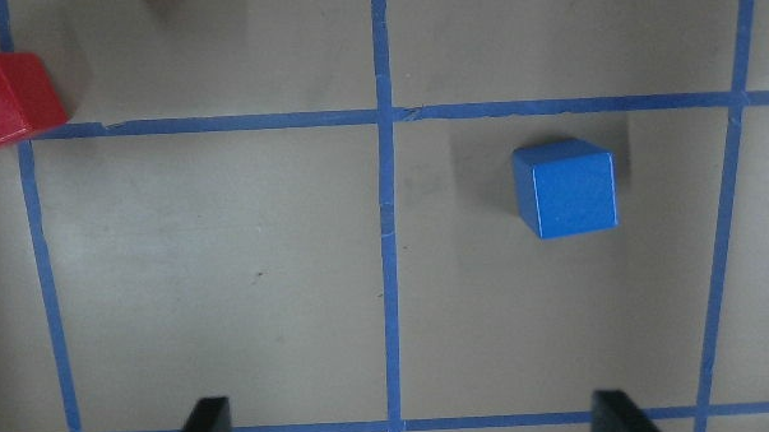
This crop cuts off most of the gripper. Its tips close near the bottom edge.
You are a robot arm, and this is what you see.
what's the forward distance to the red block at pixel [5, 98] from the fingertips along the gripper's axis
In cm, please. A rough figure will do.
Roughly 19 cm ahead of the tips.
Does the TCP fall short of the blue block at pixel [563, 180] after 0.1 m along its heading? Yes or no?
Yes
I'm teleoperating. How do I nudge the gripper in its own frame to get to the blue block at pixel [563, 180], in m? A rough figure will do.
Move 0.11 m right, 0.05 m up and 0.20 m forward.
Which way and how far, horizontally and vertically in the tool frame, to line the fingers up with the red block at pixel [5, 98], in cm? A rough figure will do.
In the tool frame, pointing the fingers straight at the red block at pixel [5, 98] calls for a shift of 22 cm left and 10 cm up.
